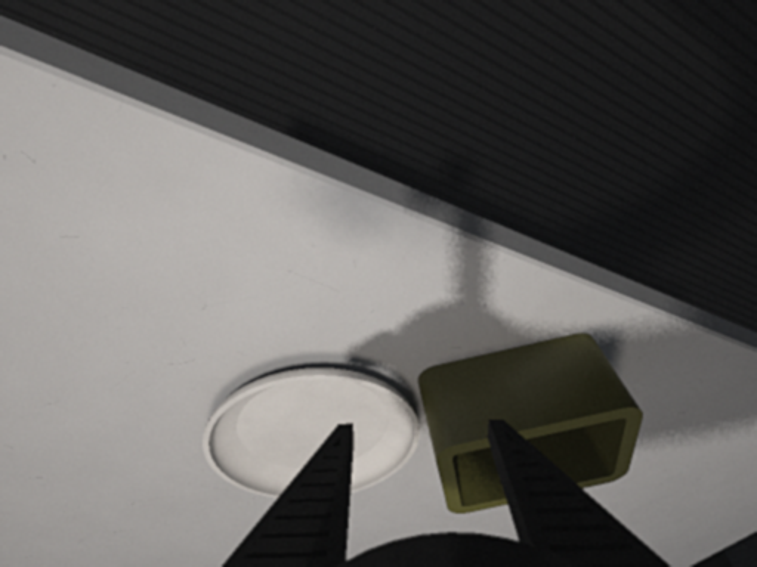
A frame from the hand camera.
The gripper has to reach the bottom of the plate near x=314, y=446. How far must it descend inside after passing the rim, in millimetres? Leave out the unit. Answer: 13
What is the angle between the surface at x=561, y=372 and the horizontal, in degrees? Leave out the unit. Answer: 90
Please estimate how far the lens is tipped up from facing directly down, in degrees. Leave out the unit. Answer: 39
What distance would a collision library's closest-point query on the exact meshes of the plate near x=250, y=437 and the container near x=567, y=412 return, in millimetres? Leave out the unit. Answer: 5
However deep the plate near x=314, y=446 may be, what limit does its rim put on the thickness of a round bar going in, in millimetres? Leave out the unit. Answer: 126
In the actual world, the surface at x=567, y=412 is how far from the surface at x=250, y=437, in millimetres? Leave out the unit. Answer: 192
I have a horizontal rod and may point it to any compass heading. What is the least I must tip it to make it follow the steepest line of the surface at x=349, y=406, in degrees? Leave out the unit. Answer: 0
